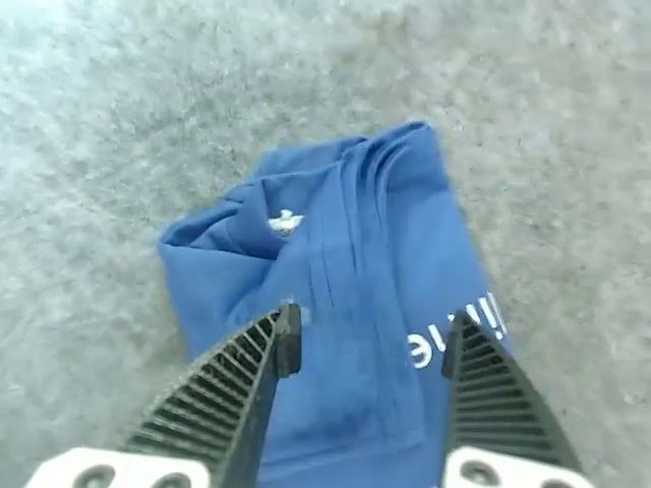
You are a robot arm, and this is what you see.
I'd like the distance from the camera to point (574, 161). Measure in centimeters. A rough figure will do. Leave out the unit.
21
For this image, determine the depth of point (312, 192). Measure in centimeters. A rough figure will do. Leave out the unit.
19
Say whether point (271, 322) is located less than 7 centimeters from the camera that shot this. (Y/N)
N.
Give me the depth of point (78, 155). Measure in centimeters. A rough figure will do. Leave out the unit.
19
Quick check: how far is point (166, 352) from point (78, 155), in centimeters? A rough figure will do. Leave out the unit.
9
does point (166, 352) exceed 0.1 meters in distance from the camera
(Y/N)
Y.
